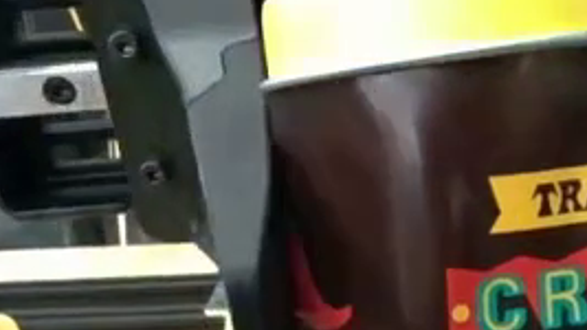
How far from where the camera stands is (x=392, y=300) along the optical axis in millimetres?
74

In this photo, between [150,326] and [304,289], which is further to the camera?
[150,326]

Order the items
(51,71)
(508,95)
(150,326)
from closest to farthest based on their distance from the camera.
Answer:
(508,95) < (51,71) < (150,326)

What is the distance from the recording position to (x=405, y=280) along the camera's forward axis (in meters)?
0.073

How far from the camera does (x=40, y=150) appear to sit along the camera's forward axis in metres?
0.164

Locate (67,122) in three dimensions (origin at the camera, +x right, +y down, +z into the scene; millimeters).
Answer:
(-48, -9, 162)

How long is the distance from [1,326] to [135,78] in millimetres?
387

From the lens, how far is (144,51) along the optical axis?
134 millimetres

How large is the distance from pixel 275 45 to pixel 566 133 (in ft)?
0.114

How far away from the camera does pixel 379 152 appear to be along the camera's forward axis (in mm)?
73

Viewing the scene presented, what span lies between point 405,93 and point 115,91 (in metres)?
0.080

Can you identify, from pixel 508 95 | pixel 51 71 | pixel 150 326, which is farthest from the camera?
pixel 150 326

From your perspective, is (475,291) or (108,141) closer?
(475,291)

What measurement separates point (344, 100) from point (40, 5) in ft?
0.334

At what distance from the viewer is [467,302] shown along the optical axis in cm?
7.0

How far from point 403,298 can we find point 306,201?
17 millimetres

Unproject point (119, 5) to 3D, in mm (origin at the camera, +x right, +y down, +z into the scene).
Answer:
(-30, -28, 132)

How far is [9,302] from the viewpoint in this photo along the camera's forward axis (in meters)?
0.627

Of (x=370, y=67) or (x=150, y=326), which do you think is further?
(x=150, y=326)

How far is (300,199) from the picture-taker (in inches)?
3.28

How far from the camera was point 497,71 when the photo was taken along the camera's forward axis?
0.225 feet

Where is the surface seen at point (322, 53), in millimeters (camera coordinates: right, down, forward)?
(3, -12, 77)
